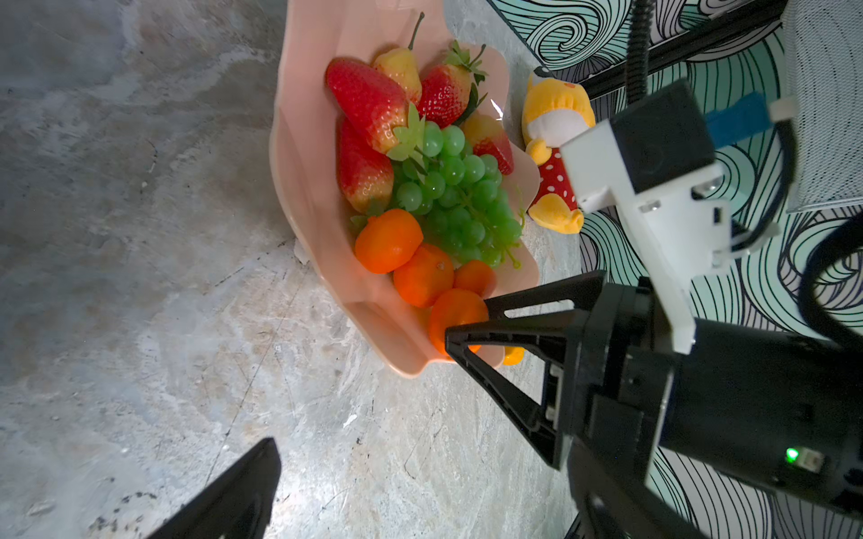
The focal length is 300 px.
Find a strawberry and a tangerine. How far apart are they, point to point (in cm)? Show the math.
Strawberry: at (370, 96), depth ~ 16.4 cm
Tangerine: at (391, 236), depth ~ 17.1 cm
Difference in the image plane ~ 7.1 cm
Depth difference = 17.1 - 16.4 = 0.7 cm
Total distance = sqrt(difference in the image plane**2 + depth difference**2) = sqrt(7.1**2 + 0.7**2) = 7.1 cm
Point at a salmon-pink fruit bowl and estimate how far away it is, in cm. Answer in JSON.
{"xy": [355, 28], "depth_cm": 17.8}
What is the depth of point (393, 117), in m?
0.166
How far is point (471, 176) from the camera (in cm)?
22.6
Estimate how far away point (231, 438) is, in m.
0.157
